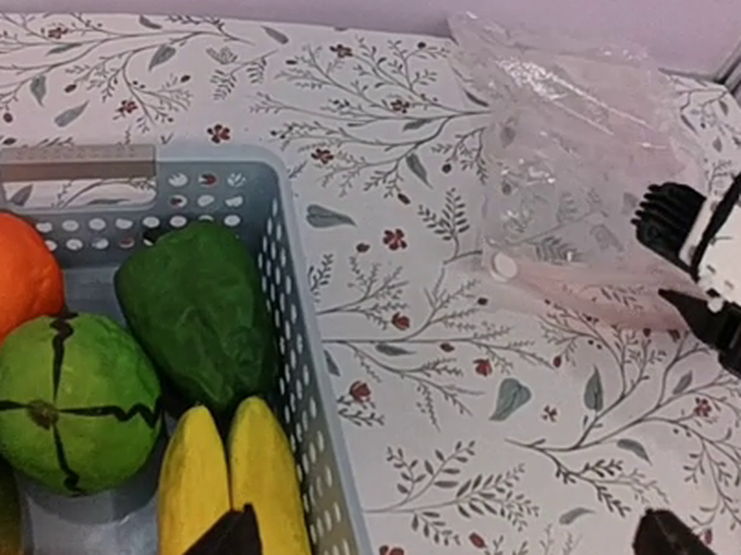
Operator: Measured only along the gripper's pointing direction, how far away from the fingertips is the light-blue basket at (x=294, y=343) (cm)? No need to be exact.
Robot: 16
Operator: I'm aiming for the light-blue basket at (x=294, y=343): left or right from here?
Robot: left
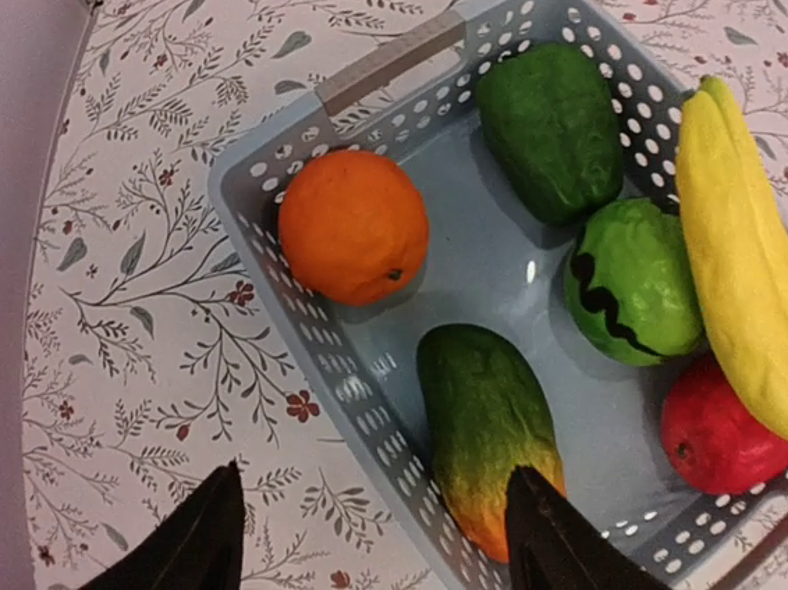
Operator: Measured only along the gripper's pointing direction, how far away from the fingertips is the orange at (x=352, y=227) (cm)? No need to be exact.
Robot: 12
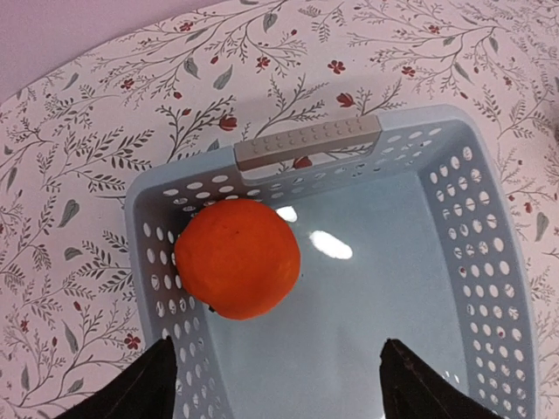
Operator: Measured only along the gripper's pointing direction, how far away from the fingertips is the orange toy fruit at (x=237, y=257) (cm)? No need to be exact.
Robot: 6
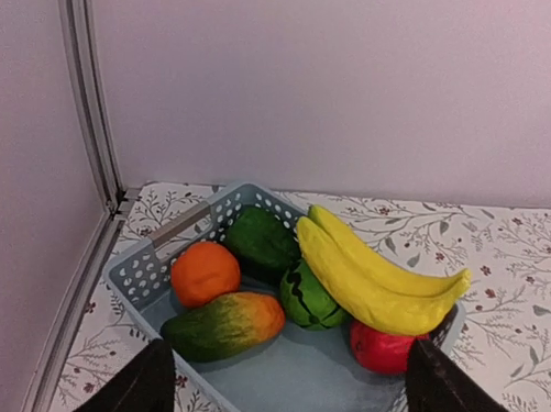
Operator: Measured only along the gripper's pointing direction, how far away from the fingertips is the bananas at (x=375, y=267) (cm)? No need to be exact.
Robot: 20
